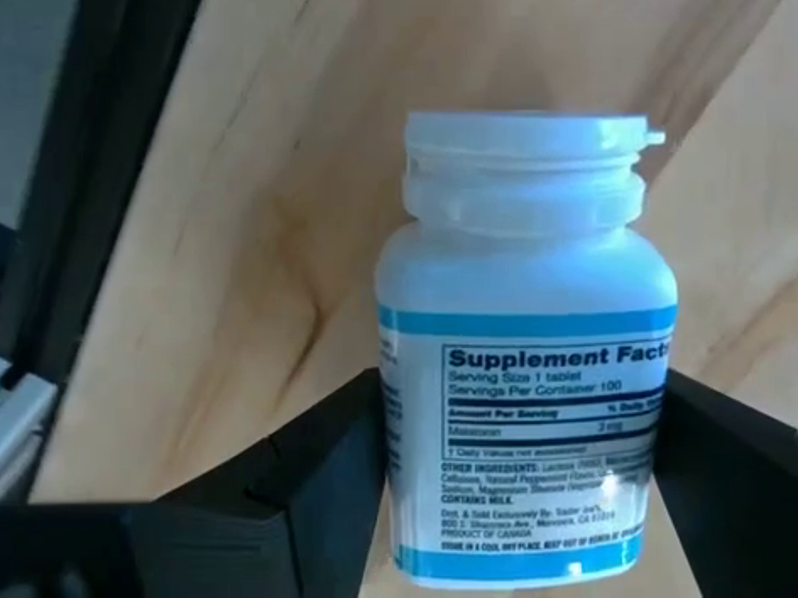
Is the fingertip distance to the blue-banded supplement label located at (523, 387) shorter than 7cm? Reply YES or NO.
YES.
